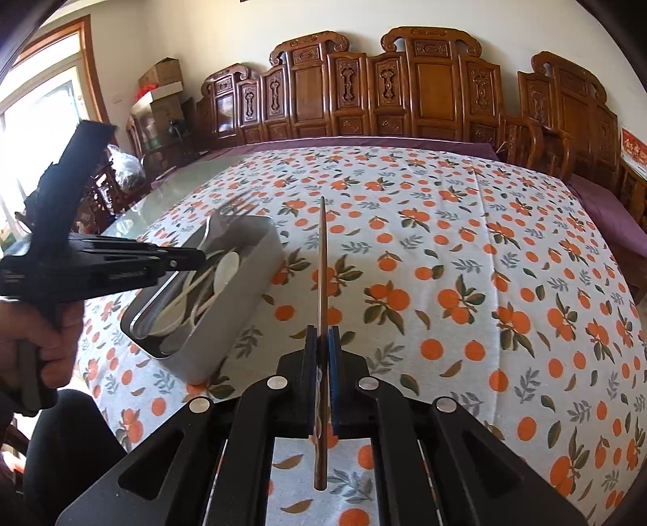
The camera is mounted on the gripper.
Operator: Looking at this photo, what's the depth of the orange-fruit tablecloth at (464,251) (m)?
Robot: about 0.275 meters
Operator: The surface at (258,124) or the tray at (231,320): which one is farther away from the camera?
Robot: the surface at (258,124)
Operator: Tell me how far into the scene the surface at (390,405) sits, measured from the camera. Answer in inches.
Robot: about 2.6 inches
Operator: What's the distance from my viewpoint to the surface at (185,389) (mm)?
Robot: about 199 millimeters
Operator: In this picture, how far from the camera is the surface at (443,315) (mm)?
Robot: about 219 millimeters
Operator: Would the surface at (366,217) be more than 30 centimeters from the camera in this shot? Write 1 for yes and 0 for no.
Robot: 1
